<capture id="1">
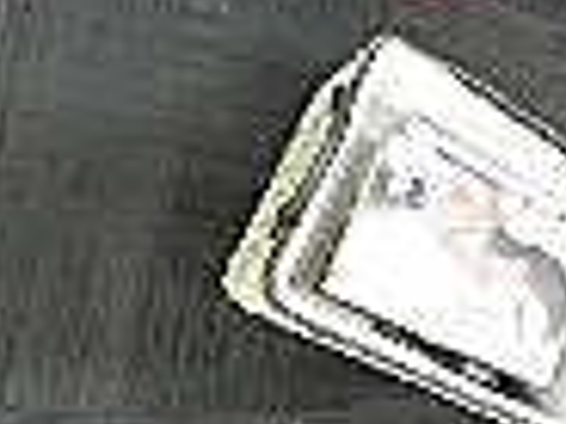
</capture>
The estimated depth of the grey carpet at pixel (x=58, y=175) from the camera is sixty centimetres.
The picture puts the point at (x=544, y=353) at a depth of fifty-six centimetres.
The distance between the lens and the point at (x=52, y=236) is sixty centimetres.
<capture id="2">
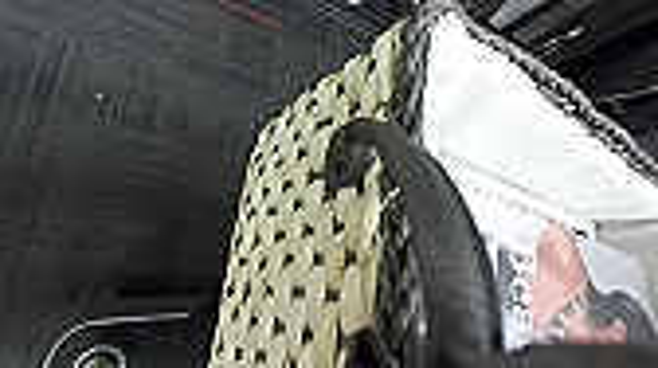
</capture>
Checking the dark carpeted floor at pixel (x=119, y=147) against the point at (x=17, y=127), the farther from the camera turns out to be the dark carpeted floor at pixel (x=119, y=147).
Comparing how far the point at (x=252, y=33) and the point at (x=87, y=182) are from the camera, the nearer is the point at (x=87, y=182).
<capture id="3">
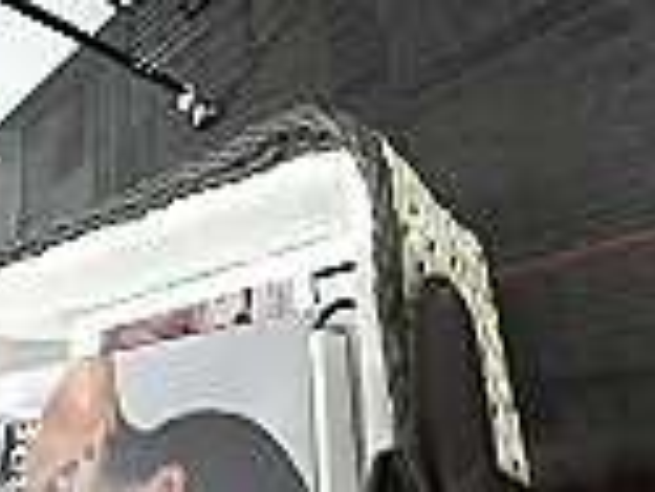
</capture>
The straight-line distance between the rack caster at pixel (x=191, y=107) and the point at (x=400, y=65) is forty-nine centimetres.
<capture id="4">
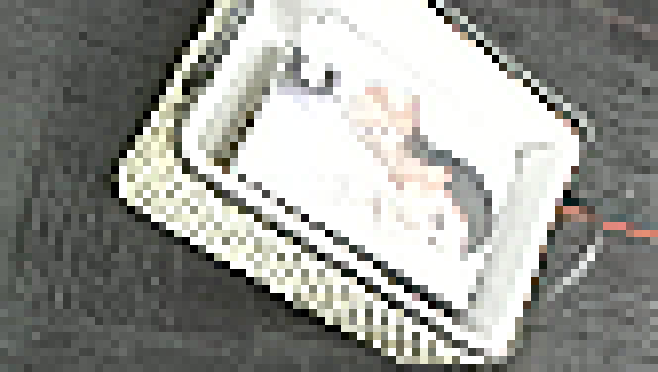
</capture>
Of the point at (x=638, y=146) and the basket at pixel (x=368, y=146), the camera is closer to the basket at pixel (x=368, y=146).
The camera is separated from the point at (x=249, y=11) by sixty centimetres.
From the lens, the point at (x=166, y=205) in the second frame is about seventy-six centimetres away.
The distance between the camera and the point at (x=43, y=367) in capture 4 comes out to sixty-four centimetres.
